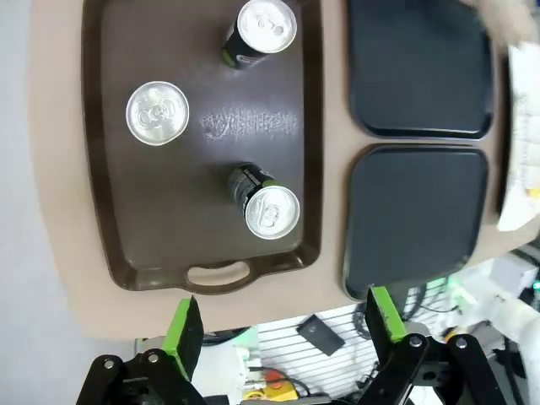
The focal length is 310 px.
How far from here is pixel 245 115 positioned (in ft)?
1.184

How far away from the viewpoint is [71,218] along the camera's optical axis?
0.342m

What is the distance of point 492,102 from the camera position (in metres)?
0.468

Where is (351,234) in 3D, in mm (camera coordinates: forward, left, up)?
(458, -125, -42)

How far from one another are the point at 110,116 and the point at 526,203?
2.802 feet

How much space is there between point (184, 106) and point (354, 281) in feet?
1.295

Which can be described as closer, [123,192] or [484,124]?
[123,192]

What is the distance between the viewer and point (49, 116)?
0.967 ft

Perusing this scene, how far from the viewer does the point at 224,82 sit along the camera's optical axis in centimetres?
34.2

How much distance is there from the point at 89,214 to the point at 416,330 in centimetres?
38.2

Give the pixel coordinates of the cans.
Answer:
(272, 212)

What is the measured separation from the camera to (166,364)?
9.9 centimetres

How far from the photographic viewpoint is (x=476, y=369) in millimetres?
72

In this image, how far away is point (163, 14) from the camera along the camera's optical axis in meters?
0.295

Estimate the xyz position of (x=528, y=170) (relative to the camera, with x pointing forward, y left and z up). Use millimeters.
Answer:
(505, -576, 82)

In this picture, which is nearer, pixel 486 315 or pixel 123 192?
pixel 123 192

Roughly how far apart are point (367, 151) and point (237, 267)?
250 mm

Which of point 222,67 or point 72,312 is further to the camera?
point 72,312
